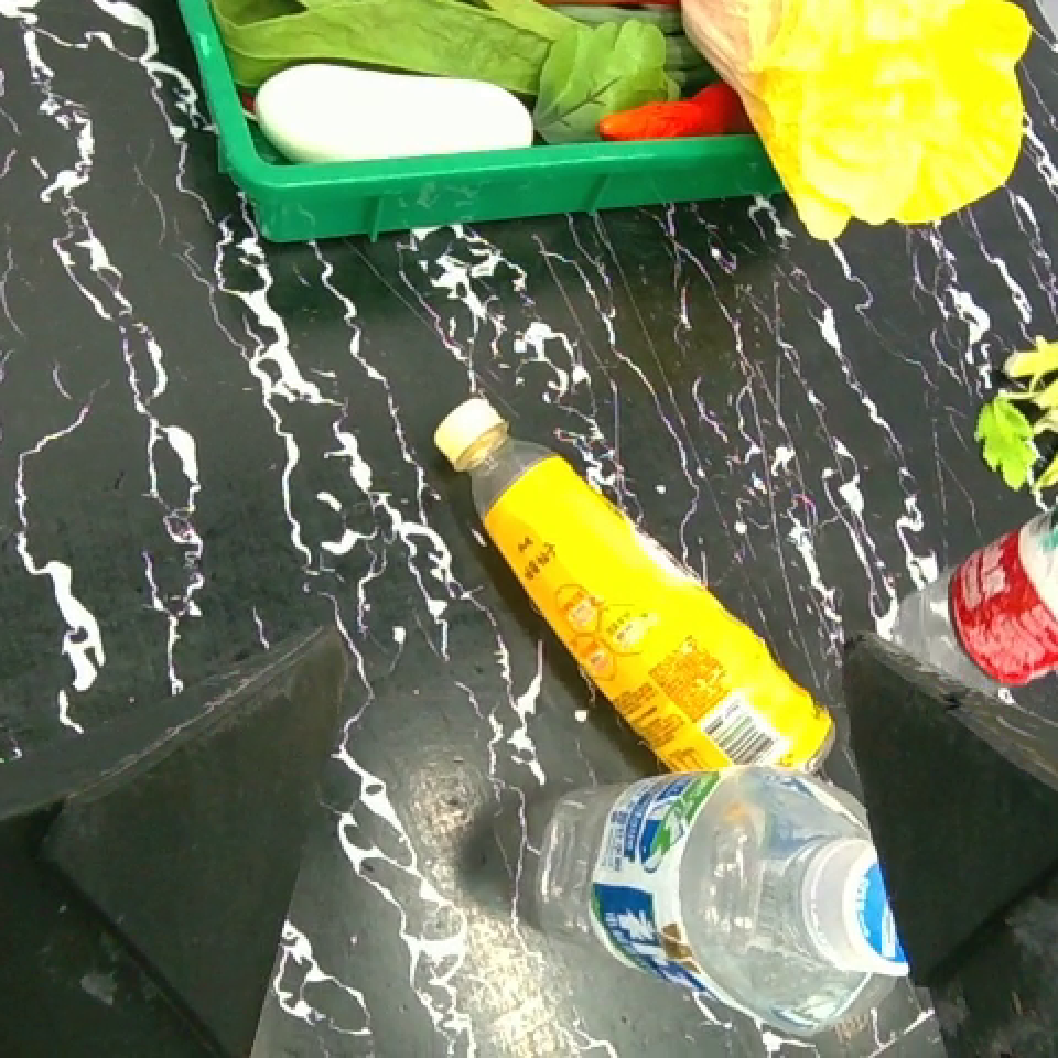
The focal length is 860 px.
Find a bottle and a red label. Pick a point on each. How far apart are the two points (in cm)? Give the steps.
Bottle: at (699, 688), depth ~ 35.3 cm
Red label: at (1015, 638), depth ~ 37.4 cm
Difference across the image ~ 14.2 cm
Depth difference = 37.4 - 35.3 = 2.1 cm
Straight-line distance = sqrt(difference across the image**2 + depth difference**2) = sqrt(14.2**2 + 2.1**2) = 14.4 cm
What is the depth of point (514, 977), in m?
0.354
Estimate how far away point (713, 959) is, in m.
0.229
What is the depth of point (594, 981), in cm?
36.4
